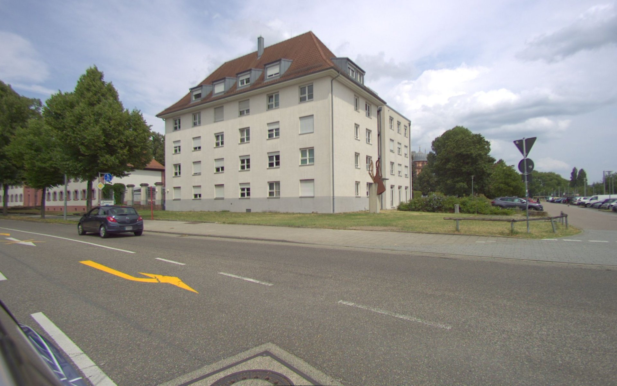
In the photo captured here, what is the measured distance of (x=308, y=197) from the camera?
90.7 ft

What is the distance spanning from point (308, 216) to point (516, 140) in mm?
14561

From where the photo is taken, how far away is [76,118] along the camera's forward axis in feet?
71.3

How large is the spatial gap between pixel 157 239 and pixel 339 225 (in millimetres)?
8692

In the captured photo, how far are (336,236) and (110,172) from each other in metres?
18.5

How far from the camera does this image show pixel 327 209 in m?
26.4

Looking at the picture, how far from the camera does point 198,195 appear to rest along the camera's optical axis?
36043 mm

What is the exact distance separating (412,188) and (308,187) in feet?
76.8

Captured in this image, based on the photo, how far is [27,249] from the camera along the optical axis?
10636mm

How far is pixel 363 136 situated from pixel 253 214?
13.2m

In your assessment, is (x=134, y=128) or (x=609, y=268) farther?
(x=134, y=128)

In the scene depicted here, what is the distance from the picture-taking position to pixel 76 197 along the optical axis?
178 ft

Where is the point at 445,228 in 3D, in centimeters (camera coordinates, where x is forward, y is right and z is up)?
(1471, 652, -163)

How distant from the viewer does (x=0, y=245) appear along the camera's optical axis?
462 inches

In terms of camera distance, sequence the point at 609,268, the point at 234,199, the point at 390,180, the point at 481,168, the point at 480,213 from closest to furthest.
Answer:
the point at 609,268 < the point at 480,213 < the point at 234,199 < the point at 390,180 < the point at 481,168

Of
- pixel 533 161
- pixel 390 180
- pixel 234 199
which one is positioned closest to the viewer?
pixel 533 161

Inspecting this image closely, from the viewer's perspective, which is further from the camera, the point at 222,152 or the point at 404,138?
the point at 404,138

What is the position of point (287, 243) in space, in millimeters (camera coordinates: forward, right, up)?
(12070, -627, -1896)

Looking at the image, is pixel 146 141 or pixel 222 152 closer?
pixel 146 141

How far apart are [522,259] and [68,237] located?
18337mm

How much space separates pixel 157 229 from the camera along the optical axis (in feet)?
62.9

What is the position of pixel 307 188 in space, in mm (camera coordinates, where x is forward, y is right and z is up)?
(27807, 290, 326)

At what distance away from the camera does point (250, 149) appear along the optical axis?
103 feet
